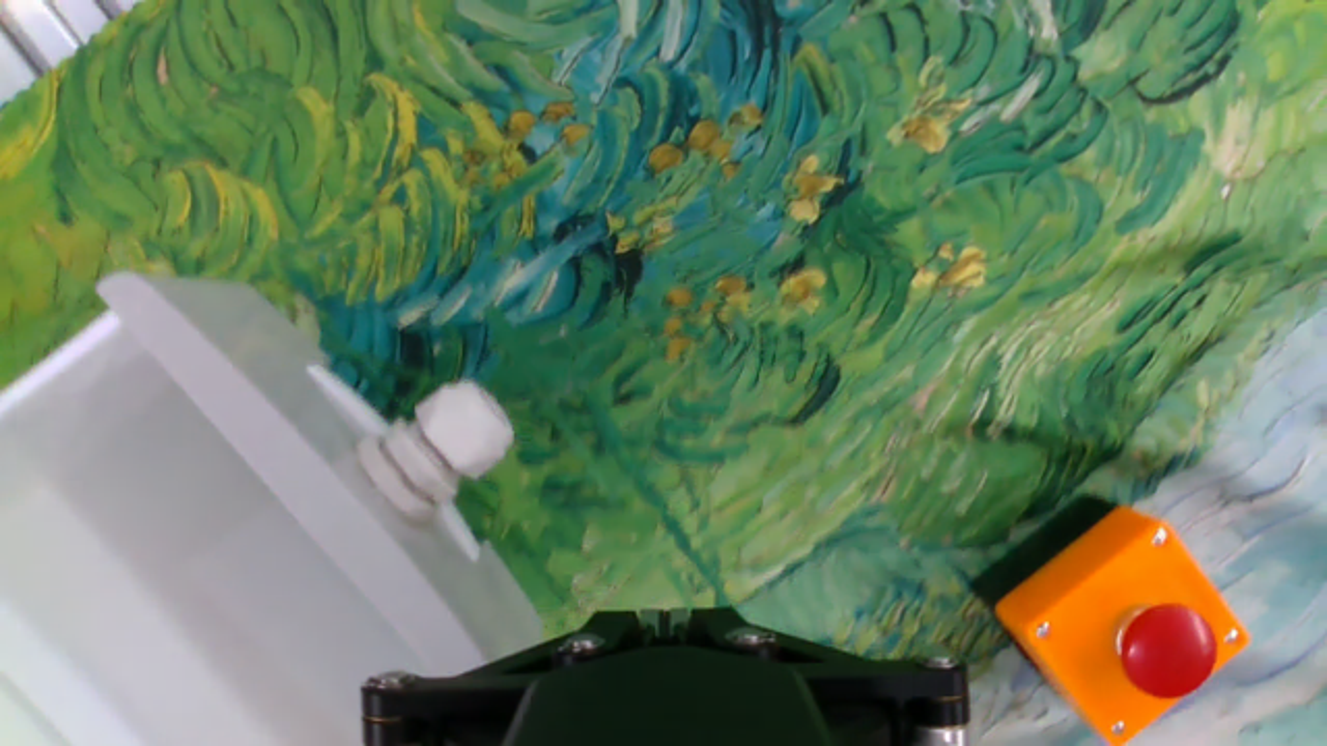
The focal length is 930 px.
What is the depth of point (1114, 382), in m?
0.456
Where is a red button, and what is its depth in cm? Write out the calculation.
Position in the image: (1139, 626)
Edge pixels: (1134, 684), (1202, 616)
Size in pixels = sqrt((1202 - 1134)^2 + (684 - 616)^2) = 96 px
True size ≈ 3.8 cm
Distance from the camera = focal length * true size / size in pixels = 930 * 3.8 / 96 = 36.8 cm
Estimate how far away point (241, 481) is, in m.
0.322
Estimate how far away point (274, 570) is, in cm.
32.4
